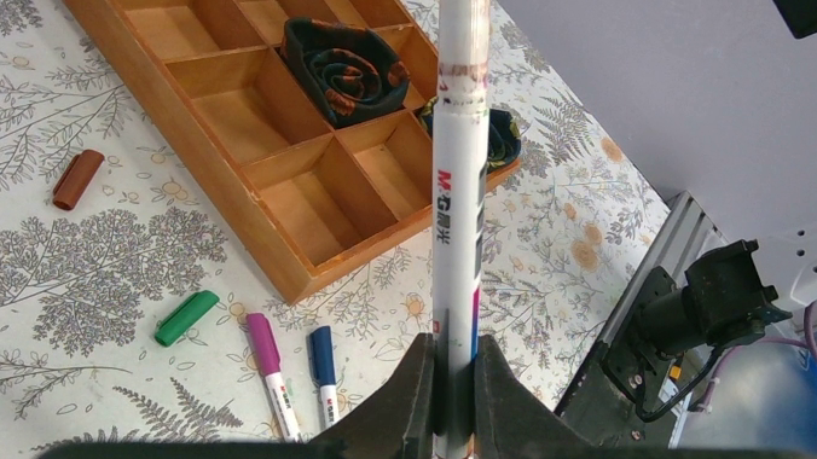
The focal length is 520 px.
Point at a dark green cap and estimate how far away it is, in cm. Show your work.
Pixel: (185, 318)
Opposite edges: (157, 342), (211, 291)
Size in pixels = sqrt((211 - 157)**2 + (342 - 291)**2) = 74 px
Real size ~ 4.2 cm
Distance = focal length * real size / size in pixels = 520 * 4.2 / 74 = 29.5 cm
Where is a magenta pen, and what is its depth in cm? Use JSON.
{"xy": [266, 358], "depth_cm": 33.1}
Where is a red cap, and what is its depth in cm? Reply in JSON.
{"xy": [76, 179], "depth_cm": 31.3}
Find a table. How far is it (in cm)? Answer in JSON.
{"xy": [94, 265], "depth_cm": 30.6}
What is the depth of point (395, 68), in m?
0.44
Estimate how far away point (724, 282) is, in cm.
47.9
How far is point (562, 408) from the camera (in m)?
0.47
